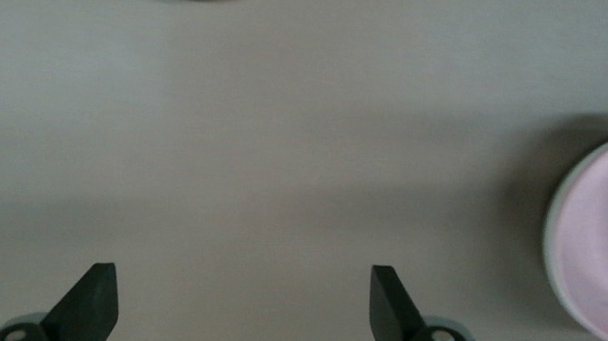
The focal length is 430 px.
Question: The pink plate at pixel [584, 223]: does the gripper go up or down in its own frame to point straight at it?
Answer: down

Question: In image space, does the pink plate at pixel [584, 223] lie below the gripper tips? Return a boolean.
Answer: false

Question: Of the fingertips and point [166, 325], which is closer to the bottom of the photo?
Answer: point [166, 325]

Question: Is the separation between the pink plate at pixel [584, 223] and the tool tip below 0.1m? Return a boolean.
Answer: false

